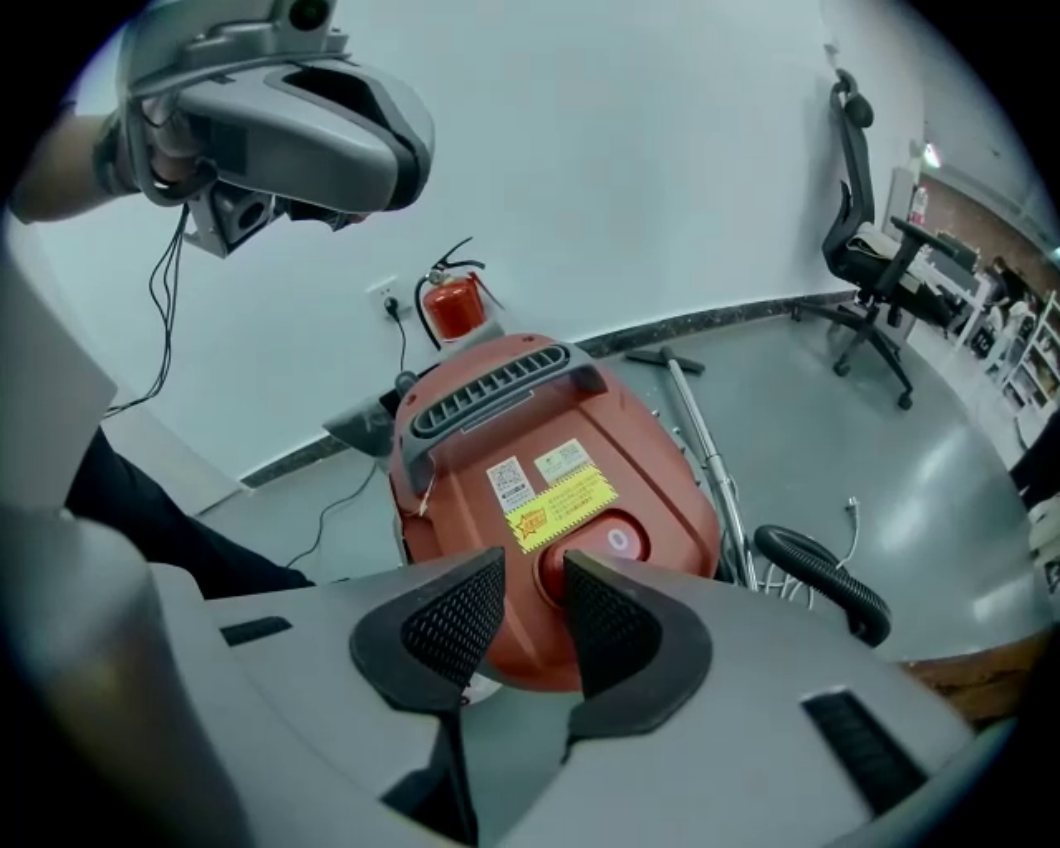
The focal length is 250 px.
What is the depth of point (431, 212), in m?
0.431
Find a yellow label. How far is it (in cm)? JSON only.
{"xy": [580, 496], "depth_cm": 13.0}
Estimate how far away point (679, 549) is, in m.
0.120
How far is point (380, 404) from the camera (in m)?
0.268
